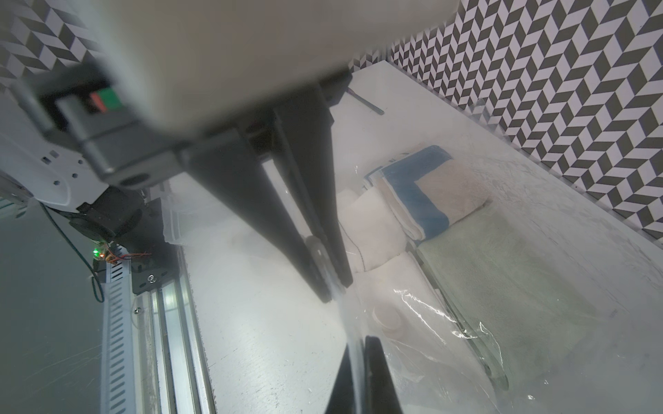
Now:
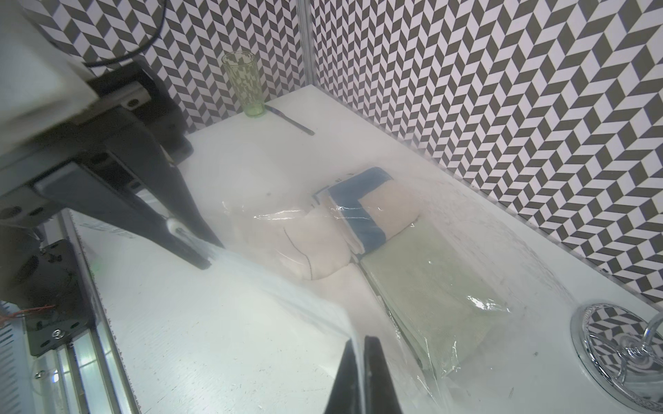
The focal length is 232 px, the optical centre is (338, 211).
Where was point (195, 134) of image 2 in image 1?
hidden
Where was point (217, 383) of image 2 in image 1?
[273, 355]
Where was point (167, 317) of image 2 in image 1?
[233, 282]
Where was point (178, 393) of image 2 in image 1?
[238, 355]
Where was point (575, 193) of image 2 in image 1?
out of view
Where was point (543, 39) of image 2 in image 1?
out of view
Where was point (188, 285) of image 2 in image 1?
[252, 255]
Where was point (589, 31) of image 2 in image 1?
out of view
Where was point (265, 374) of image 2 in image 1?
[318, 358]
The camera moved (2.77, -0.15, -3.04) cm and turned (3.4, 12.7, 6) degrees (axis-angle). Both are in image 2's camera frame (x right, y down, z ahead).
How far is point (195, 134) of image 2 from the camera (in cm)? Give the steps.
In image 1: hidden, so can't triangulate
Estimated depth: about 65.0 cm
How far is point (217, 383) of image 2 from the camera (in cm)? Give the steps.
In image 1: (273, 355)
Lens distortion: small, but non-square pixels can throw off triangulation
Estimated depth: about 32.1 cm
